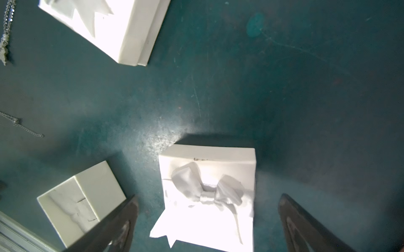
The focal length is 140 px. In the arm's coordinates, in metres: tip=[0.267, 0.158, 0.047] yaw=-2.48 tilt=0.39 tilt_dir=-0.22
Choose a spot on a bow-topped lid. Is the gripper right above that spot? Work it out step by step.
Bow-topped lid: pixel (218, 223)
Going straight down, the gripper lands at: (210, 193)
Gap right in the picture ≈ 0.007 m
Gap up in the picture ≈ -0.023 m
Picture right, in the arm's axes = (cos(yaw), sin(yaw)) = (cos(-2.48), sin(-2.48)) = (-0.789, -0.614)
Picture up, in the arm's axes = (-sin(yaw), cos(yaw)) = (0.614, -0.789)
Move = gap right · picture right + gap up · picture up = 0.007 · (-0.789, -0.614) + (-0.023) · (0.614, -0.789) = (-0.020, 0.014) m
Goal = tip + move = (0.267, 0.158) + (-0.020, 0.014) = (0.247, 0.172) m
Distance to move = √((-0.020)² + 0.014²) = 0.024 m
Lined up (within 0.02 m)? 0.024 ≥ 0.02, so no
